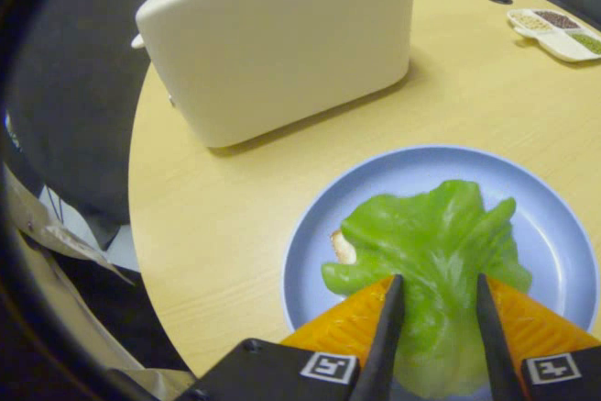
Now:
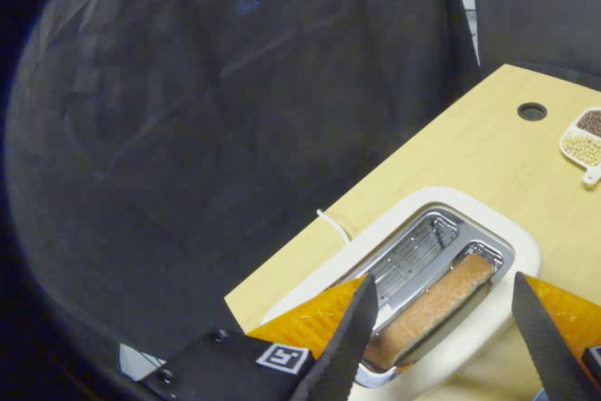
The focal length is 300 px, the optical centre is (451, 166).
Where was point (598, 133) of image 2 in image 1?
[550, 21]
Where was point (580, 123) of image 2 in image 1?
[536, 12]
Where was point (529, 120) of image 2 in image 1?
[492, 1]
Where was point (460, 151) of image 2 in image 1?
[416, 2]
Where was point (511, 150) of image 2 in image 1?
[463, 6]
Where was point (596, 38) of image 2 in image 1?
out of view
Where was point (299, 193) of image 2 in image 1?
hidden
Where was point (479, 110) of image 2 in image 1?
out of view
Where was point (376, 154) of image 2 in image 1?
hidden
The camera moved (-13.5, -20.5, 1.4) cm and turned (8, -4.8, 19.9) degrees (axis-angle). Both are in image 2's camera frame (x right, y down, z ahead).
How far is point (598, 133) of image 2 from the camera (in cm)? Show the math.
In image 1: (550, 21)
Lens distortion: too large to triangulate
Depth by eye ≈ 45.6 cm
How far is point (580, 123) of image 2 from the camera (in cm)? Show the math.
In image 1: (536, 12)
Lens distortion: too large to triangulate
Depth by eye ≈ 47.9 cm
